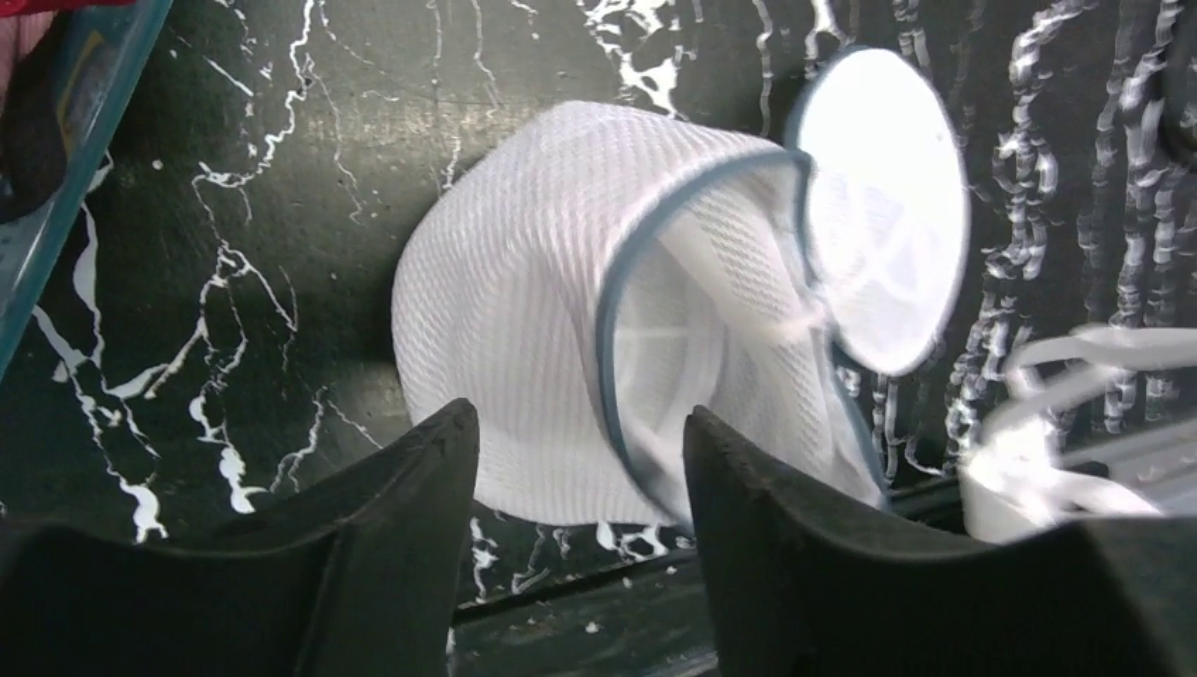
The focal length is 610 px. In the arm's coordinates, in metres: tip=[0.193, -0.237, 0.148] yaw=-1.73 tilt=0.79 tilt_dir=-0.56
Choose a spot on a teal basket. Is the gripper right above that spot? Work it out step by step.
Teal basket: at (113, 31)
Spot straight below the gripper: (470, 339)
Offset right in the image ~ -0.099 m
Offset up in the image ~ 0.092 m
Image right, in the arm's axes = (cos(yaw), sin(yaw)) = (cos(-1.73), sin(-1.73)) = (-0.159, -0.987)
Image up, in the arm's axes = (-sin(yaw), cos(yaw)) = (0.987, -0.159)
Move = offset right * image right + offset up * image up = -0.099 * (-0.159, -0.987) + 0.092 * (0.987, -0.159) = (0.107, 0.083) m
Target = tip + move = (0.193, -0.237) + (0.107, 0.083) = (0.300, -0.154) m
Length of the move = sqrt(0.107**2 + 0.083**2) = 0.135 m
Lined up (within 0.02 m)? 0.135 >= 0.02, so no
